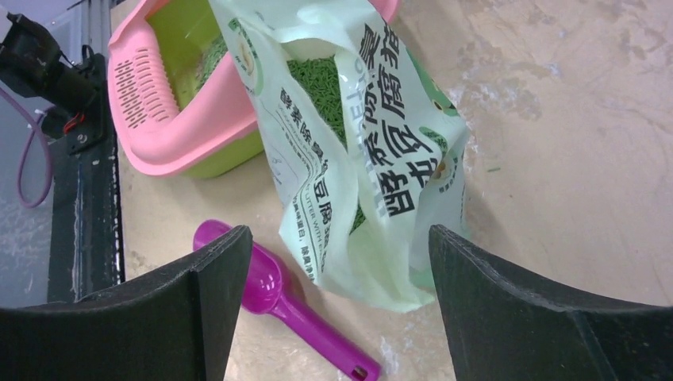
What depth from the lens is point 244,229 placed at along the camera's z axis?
0.444 feet

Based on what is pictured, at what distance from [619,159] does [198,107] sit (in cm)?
40.0

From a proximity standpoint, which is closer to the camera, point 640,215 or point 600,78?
point 640,215

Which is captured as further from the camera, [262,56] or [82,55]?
[82,55]

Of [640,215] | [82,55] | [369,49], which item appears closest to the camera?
[369,49]

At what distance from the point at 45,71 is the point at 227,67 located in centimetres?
36.5

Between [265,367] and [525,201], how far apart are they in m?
0.303

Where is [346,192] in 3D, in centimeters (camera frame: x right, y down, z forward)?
(0.2, -0.2, 17.1)

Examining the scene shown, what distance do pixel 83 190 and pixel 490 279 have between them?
23.39 inches

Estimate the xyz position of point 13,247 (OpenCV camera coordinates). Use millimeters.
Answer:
(-486, 75, 503)

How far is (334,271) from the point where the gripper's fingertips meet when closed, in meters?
0.038

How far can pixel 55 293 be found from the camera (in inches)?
17.65

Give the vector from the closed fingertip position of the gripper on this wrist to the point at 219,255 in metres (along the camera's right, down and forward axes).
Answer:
(-0.038, 0.003, -0.041)

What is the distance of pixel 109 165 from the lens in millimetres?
511

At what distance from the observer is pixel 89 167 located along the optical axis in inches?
20.48

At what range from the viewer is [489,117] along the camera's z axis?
36.6cm

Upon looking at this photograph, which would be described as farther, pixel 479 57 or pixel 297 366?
pixel 479 57

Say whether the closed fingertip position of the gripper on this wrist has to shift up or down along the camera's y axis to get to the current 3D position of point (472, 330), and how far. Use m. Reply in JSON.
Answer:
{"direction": "down", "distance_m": 0.023}

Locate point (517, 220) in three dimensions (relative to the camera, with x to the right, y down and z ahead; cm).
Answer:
(16.4, 2.3, 32.2)

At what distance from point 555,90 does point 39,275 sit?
684 mm

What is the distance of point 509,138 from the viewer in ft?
1.153

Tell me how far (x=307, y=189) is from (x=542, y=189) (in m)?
0.246

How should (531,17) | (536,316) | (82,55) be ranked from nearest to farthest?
(536,316) → (531,17) → (82,55)

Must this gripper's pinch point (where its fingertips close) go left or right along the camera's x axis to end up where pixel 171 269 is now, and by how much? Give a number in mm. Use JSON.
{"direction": "left", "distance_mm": 46}

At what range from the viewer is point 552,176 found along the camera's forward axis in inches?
12.87

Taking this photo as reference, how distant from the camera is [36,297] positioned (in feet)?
1.497

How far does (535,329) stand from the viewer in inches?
2.63
